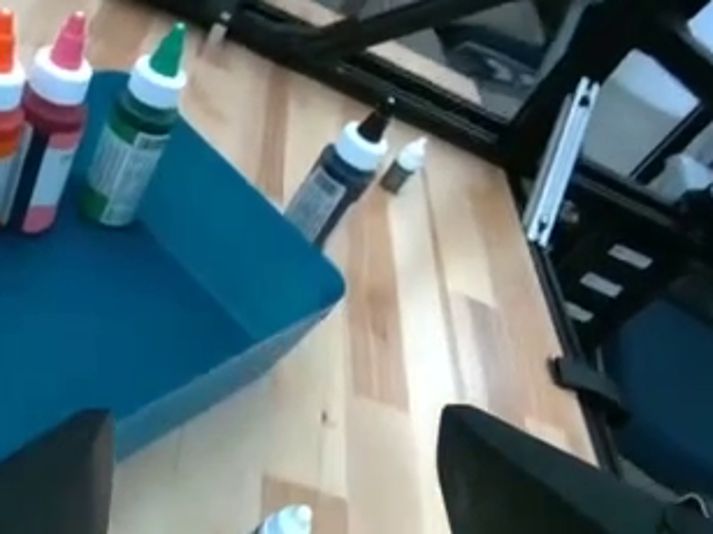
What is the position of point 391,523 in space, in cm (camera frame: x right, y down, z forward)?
(1.6, 12.9, 38.0)

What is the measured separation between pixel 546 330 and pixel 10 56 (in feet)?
1.429

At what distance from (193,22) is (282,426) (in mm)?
423

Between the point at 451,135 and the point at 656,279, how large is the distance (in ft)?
0.948

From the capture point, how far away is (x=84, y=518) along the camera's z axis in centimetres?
8.3

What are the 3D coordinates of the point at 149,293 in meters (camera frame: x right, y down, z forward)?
(-0.114, 0.015, 0.403)

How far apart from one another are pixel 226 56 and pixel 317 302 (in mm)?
347

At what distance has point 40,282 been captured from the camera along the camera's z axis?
0.365 m

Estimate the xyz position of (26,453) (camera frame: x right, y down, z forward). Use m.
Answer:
(-0.039, 0.022, 0.082)

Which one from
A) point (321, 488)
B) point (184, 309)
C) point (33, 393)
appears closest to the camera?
point (33, 393)

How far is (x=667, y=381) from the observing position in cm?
134.4

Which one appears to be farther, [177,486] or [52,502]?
[177,486]

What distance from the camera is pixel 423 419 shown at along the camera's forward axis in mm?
452

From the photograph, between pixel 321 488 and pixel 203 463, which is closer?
pixel 203 463

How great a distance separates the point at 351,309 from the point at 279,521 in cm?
21.1

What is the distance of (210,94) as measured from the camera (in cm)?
59.9

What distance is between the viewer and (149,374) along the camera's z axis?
1.189 feet

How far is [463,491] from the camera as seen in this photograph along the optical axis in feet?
0.323

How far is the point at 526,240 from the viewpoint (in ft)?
2.291

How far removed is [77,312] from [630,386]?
1.080 metres

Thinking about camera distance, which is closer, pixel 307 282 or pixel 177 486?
pixel 177 486

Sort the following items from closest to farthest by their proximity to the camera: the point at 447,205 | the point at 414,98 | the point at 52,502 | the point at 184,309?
the point at 52,502 → the point at 184,309 → the point at 447,205 → the point at 414,98

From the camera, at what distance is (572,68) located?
73.6 centimetres
